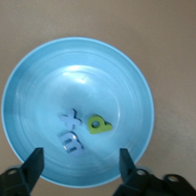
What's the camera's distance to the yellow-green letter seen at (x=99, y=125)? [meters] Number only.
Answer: 0.221
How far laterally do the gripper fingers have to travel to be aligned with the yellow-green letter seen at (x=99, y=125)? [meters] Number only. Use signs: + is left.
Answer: -0.022
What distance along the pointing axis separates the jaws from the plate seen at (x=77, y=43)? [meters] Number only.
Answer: 0.046
